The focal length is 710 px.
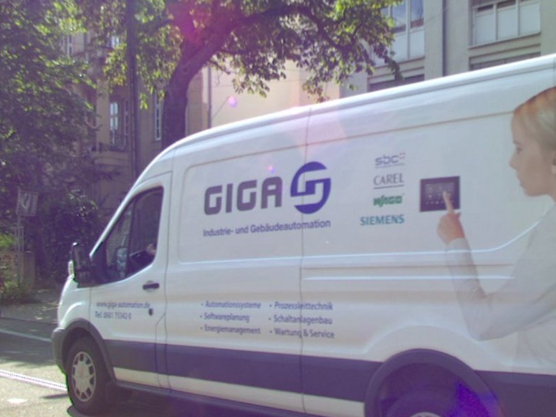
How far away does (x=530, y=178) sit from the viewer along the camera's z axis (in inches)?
141

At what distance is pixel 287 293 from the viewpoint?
4660 millimetres

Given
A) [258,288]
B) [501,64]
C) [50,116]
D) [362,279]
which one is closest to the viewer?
[501,64]

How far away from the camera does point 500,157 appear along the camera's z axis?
3707mm

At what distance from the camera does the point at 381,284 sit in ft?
13.5

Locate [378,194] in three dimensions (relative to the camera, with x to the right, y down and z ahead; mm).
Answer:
(610, -80, 4236)

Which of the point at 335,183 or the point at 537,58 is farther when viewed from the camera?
the point at 335,183

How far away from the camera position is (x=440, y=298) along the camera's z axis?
3.88 meters

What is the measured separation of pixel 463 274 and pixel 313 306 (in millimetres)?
1106

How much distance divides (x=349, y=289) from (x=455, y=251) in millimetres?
737

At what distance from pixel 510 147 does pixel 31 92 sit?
71.6 ft

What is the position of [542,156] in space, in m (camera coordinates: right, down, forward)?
(1.34, -0.25, 3.57)

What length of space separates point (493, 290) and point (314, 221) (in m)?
1.32

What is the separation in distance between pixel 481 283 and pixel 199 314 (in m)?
2.33

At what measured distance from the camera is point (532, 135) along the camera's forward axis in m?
3.61

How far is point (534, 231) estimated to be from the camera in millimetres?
3556

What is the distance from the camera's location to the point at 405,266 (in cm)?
406

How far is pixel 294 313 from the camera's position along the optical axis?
15.2ft

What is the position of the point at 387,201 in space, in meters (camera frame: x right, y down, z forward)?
(0.66, -0.04, 4.17)

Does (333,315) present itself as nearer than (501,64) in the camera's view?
No

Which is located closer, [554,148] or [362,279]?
[554,148]

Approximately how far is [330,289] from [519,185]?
1.34 m

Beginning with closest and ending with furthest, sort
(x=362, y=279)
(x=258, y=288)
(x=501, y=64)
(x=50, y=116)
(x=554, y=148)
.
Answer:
(x=554, y=148) < (x=501, y=64) < (x=362, y=279) < (x=258, y=288) < (x=50, y=116)
